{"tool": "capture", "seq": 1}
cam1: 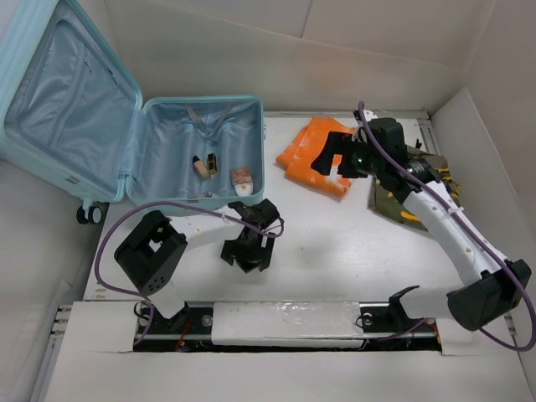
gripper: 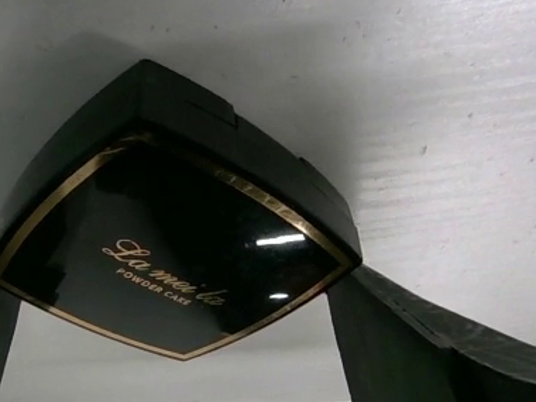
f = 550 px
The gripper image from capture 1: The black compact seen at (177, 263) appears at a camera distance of 4.7 inches.
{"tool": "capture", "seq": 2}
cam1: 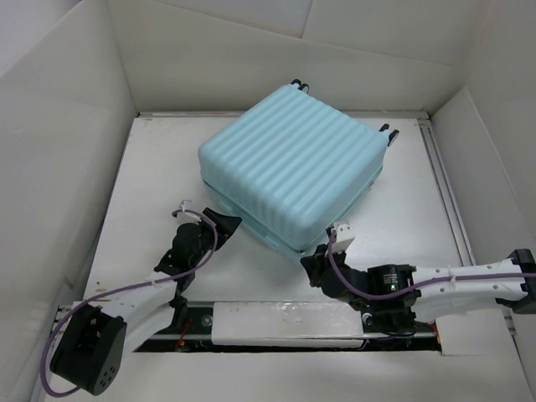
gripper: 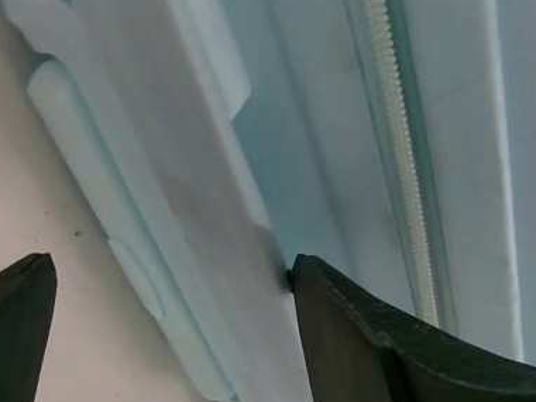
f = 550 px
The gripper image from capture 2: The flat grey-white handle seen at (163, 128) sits 1.5 inches from the gripper's fingertips.
